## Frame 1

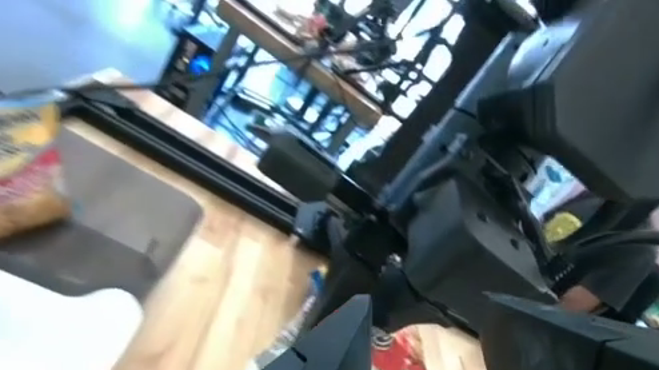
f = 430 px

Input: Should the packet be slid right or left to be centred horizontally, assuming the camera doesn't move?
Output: right
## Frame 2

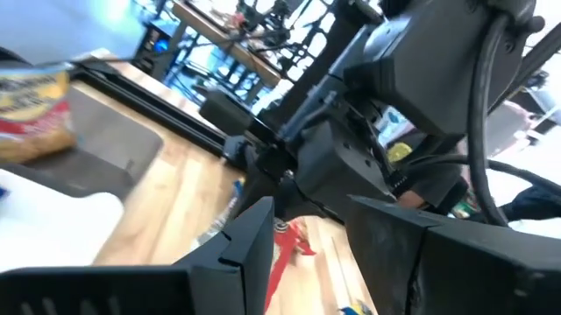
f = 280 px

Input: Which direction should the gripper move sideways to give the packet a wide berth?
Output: right
